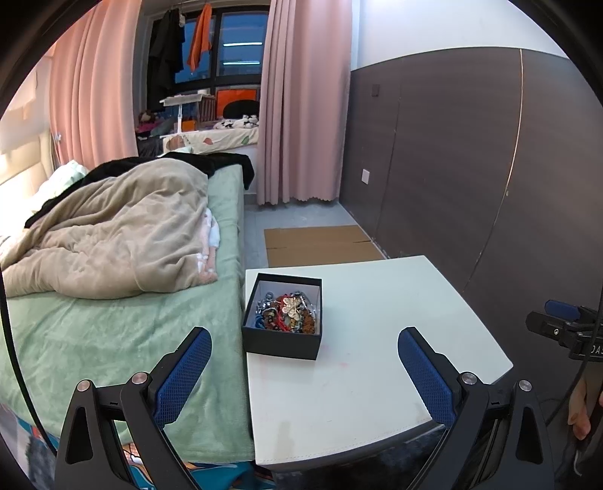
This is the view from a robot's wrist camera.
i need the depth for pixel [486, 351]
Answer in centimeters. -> ~30.2 cm
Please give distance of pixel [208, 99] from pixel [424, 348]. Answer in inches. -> ~104.6 in
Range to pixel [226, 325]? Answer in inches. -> ~14.3 in
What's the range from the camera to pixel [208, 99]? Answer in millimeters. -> ~1824 mm
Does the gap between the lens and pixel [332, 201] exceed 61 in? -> Yep
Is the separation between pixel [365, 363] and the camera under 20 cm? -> Nope
